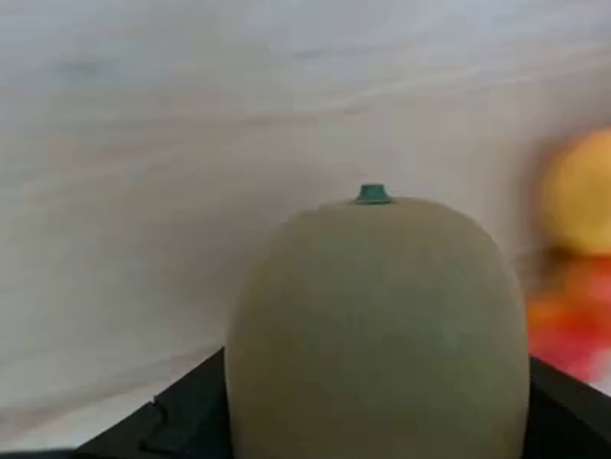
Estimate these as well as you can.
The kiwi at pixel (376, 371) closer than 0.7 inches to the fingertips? no
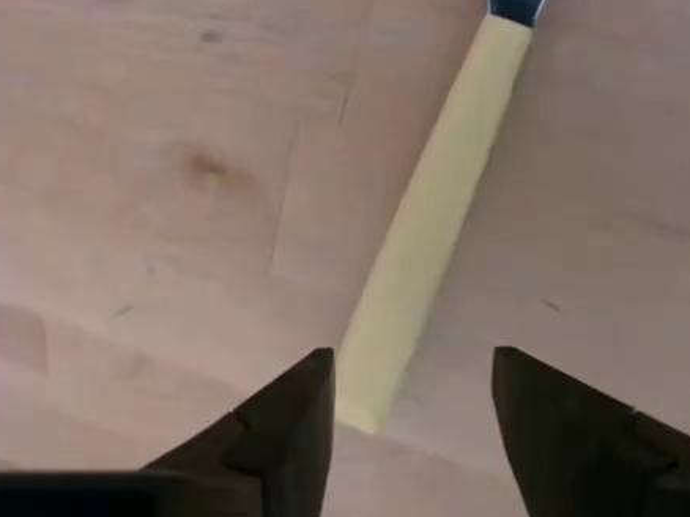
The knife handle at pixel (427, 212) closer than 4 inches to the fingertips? yes
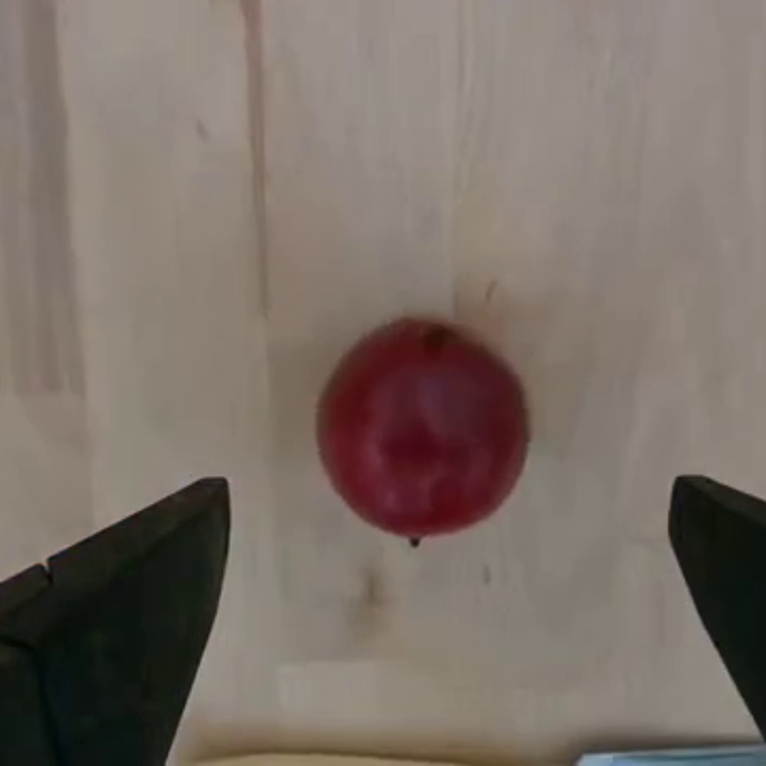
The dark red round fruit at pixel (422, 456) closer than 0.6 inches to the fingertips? no
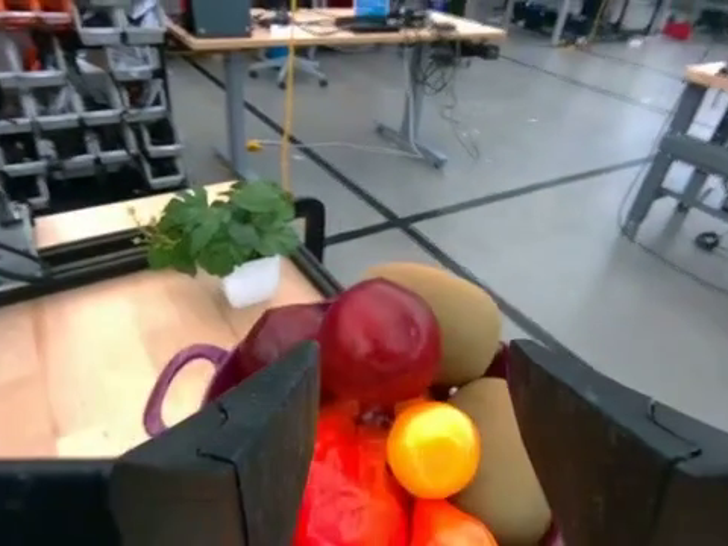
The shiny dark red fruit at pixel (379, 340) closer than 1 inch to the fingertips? no
